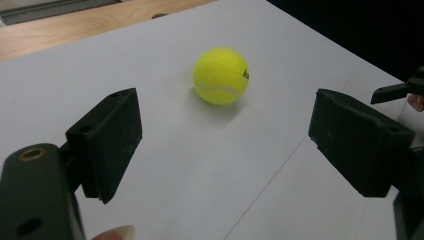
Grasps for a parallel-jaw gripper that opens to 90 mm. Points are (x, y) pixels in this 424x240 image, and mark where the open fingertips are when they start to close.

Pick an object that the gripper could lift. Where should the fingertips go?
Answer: [[181, 77], [253, 79]]

